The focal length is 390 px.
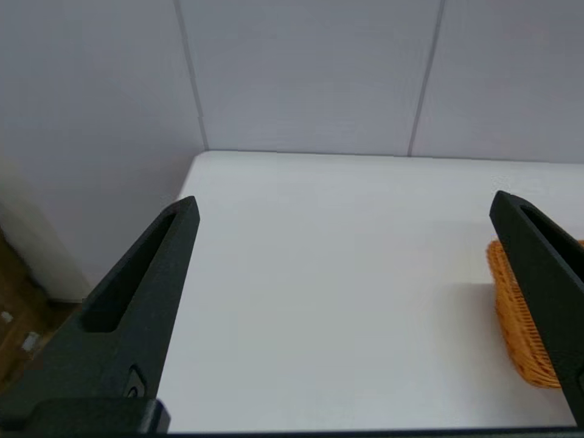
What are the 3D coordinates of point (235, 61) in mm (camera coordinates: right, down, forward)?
(-91, -259, 656)

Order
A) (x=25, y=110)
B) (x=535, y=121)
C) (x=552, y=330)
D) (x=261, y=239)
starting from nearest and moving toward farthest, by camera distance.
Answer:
(x=552, y=330)
(x=261, y=239)
(x=535, y=121)
(x=25, y=110)

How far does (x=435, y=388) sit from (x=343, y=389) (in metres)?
0.108

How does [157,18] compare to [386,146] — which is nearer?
[157,18]

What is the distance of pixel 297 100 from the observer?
69.0 cm

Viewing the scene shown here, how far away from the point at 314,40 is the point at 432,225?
0.350 meters

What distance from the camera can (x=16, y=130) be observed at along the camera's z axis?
0.819 m

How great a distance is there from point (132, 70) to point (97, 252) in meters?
0.591

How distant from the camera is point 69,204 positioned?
961mm

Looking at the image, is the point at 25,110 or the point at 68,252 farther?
the point at 68,252

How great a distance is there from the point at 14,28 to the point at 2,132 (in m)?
0.250

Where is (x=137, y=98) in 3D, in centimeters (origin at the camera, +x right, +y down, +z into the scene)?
(-27.5, -21.6, 72.4)

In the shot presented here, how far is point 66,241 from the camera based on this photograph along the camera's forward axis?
42.20 inches

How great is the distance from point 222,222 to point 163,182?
0.962 feet

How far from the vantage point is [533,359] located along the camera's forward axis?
0.370m

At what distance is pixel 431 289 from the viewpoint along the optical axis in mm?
539

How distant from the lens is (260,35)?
2.036ft

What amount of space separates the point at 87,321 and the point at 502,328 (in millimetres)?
508

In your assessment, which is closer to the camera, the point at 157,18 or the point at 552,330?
the point at 552,330

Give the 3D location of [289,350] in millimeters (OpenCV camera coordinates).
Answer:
(-3, 161, 481)

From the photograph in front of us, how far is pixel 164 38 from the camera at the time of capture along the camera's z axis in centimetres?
64.3

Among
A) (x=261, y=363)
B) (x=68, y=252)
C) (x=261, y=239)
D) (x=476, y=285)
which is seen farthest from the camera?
(x=68, y=252)

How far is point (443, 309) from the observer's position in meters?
0.515
